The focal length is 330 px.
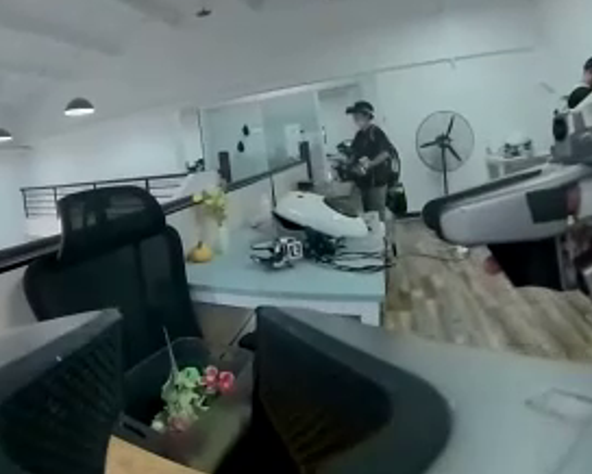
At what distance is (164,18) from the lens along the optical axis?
4029 mm

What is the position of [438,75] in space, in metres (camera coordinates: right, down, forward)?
(2.122, -2.137, 4.313)

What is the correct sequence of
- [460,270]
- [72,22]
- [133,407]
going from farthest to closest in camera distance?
[72,22]
[460,270]
[133,407]

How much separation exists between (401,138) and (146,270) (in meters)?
4.482

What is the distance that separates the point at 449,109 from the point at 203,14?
3.562 m

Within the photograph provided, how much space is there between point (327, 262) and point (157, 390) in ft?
2.459

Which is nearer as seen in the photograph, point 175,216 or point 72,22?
point 175,216

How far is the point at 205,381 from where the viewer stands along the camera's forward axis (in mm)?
836

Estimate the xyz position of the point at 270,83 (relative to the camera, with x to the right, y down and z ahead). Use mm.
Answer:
(-304, -2377, 4779)

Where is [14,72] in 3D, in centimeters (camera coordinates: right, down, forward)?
(-476.7, -269.0, 374.6)

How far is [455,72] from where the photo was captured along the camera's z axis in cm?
425.0

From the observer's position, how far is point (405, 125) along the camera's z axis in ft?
15.070

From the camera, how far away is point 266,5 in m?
4.354

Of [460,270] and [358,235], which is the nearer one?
[358,235]

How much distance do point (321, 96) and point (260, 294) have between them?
174.31 inches

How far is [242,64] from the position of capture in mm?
4731

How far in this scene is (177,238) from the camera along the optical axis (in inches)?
40.98

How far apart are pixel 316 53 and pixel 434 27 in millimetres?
1757

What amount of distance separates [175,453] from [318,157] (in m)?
4.844

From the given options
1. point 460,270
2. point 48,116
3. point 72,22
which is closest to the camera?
point 460,270

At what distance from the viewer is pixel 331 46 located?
14.659ft

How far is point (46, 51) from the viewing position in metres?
3.749

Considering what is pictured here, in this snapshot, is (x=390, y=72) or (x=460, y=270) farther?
(x=390, y=72)
